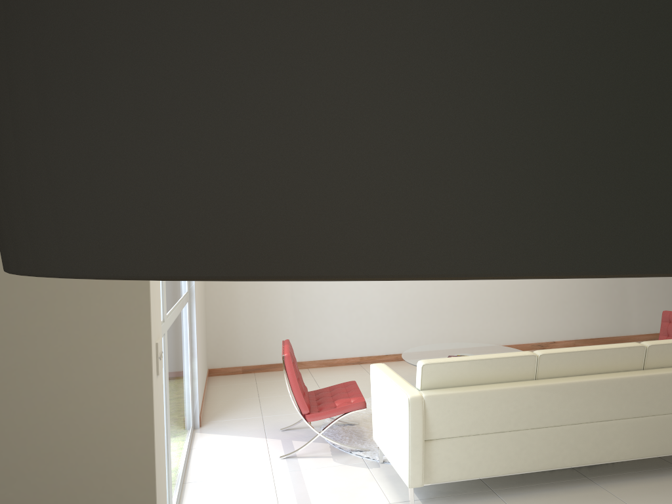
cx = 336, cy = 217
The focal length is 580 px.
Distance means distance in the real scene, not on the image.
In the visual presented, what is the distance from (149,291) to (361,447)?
3414 millimetres

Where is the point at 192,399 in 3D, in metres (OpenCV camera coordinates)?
(-1.32, 1.68, 5.36)

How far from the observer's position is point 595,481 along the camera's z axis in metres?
3.91

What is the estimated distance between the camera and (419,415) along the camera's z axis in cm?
351

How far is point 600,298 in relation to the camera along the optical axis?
27.8ft

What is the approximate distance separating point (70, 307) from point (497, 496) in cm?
312

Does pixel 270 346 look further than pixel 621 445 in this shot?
Yes

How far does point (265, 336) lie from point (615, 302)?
511 cm

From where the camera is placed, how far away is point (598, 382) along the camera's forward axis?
3.72m

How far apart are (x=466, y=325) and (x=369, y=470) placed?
4181 mm

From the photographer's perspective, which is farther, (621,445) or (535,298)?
(535,298)

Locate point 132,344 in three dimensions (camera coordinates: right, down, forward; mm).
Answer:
(-623, 389, 1775)

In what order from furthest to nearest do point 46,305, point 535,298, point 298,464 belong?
point 535,298, point 298,464, point 46,305

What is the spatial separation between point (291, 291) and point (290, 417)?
2288 millimetres

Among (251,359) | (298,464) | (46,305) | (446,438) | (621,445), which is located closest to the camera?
(46,305)

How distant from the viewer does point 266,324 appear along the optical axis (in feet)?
25.0

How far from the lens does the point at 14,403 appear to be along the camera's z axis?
1710 mm

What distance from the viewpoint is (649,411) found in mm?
3834

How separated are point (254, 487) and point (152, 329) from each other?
270cm

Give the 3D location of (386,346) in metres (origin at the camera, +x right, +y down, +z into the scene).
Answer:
(0.68, 1.74, 7.88)

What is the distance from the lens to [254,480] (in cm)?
415

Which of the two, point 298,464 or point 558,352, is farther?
point 298,464

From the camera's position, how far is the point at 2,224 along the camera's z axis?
186 millimetres
